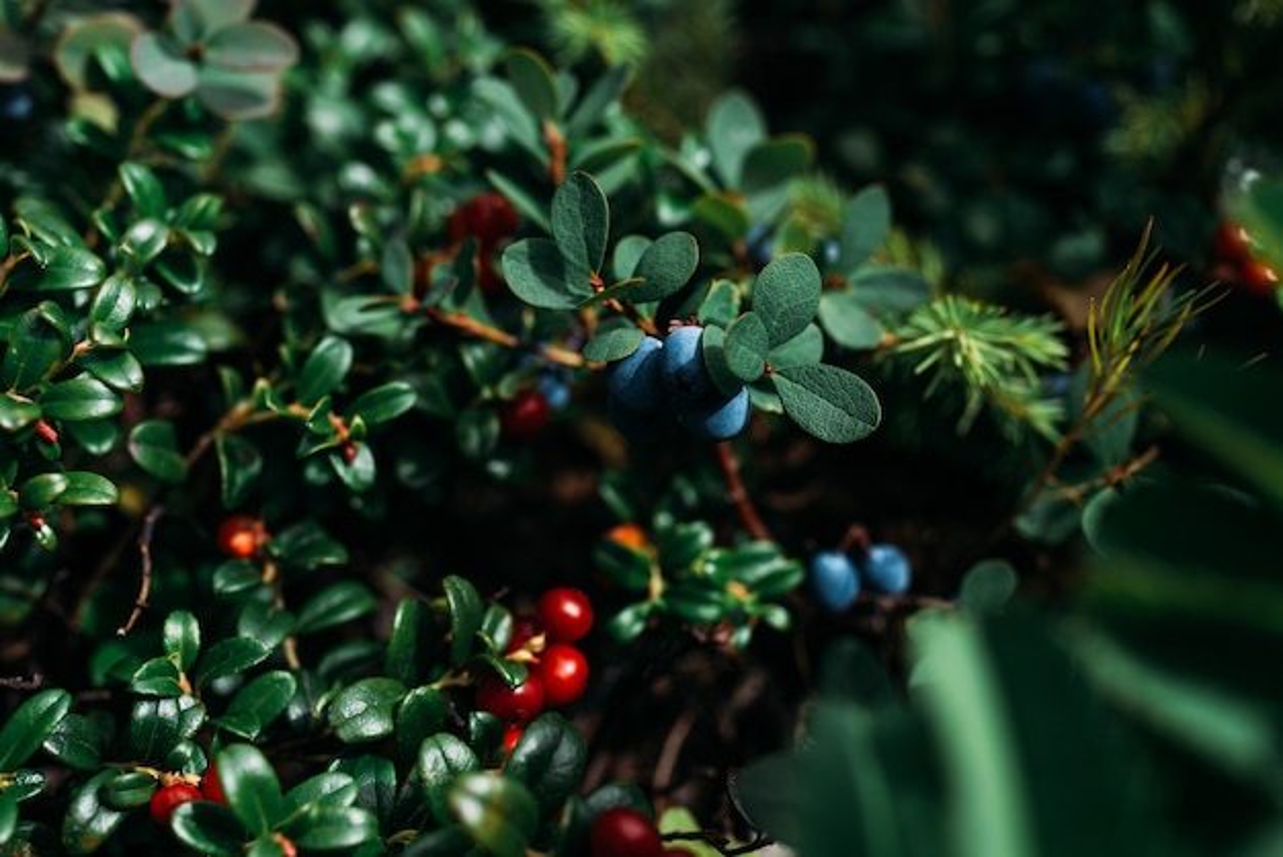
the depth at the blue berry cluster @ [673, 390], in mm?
189 millimetres
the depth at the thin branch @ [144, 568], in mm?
208 millimetres
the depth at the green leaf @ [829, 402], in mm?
187 millimetres
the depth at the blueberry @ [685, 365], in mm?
185 millimetres
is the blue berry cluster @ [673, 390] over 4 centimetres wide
No
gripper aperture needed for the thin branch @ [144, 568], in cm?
0.1 centimetres
